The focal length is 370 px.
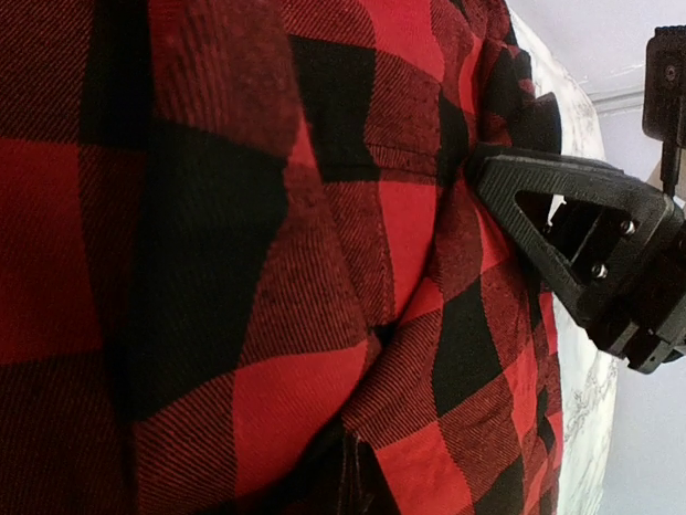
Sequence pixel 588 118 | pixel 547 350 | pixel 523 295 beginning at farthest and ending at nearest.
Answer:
pixel 588 118, pixel 547 350, pixel 523 295

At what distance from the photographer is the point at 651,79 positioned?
11.9cm

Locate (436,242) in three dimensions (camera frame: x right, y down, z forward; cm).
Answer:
(3.0, -0.5, 11.7)

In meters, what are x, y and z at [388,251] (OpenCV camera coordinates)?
(0.012, -0.002, 0.100)

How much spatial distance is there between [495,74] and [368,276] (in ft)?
0.419

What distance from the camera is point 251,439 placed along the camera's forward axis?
0.213 ft

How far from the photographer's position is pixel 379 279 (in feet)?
0.317

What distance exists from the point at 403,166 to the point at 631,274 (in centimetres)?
10.9

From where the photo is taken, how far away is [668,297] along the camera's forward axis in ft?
0.350

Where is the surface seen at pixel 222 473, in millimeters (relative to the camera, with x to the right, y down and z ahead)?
(-24, 42, 62)

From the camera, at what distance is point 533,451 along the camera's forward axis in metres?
0.151

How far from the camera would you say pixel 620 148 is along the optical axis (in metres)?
0.488

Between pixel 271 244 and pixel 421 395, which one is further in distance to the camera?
pixel 421 395

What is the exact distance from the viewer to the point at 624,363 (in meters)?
0.481

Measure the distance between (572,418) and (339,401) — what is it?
30.4cm

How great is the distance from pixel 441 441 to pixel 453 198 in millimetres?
82

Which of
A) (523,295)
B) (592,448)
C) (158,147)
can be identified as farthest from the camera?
(592,448)

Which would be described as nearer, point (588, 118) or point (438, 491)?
point (438, 491)

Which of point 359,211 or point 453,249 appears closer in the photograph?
point 359,211

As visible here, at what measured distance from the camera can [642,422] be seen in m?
0.450

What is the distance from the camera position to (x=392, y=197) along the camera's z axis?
103 mm

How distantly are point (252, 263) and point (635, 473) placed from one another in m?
0.772

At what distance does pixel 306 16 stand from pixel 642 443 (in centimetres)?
74.8
